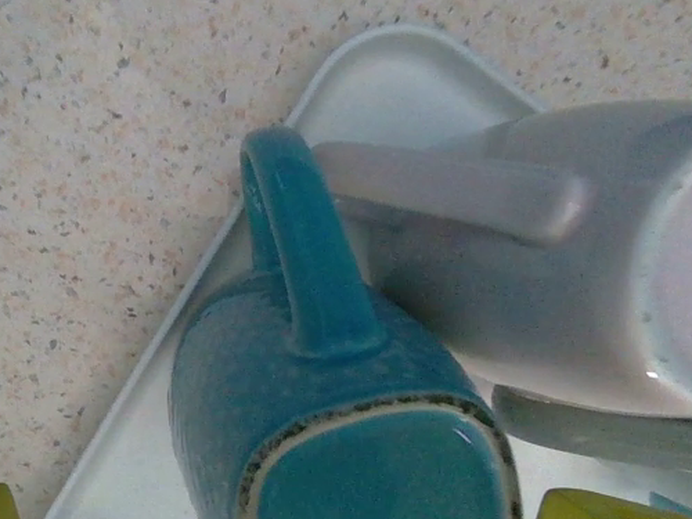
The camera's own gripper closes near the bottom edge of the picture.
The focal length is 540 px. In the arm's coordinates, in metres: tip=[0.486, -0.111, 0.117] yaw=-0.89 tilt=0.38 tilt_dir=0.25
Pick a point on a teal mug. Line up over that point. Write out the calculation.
Teal mug: at (345, 460)
Going straight down, the gripper lands at: (274, 515)
Gap right in the picture ≈ 0.011 m
Gap up in the picture ≈ 0.012 m
Picture right, in the arm's axes = (cos(yaw), sin(yaw)) = (cos(-0.89), sin(-0.89)) = (0.629, -0.777)
Picture up, in the arm's axes = (-sin(yaw), cos(yaw)) = (0.777, 0.629)
Move = gap right × picture right + gap up × picture up = 0.011 × (0.629, -0.777) + 0.012 × (0.777, 0.629) = (0.016, -0.001) m
Target = tip + move = (0.486, -0.111) + (0.016, -0.001) = (0.502, -0.112) m
Distance to move = √(0.016² + (-0.001)²) = 0.016 m
Already lined up (within 0.02 m)? 0.016 < 0.02, so yes
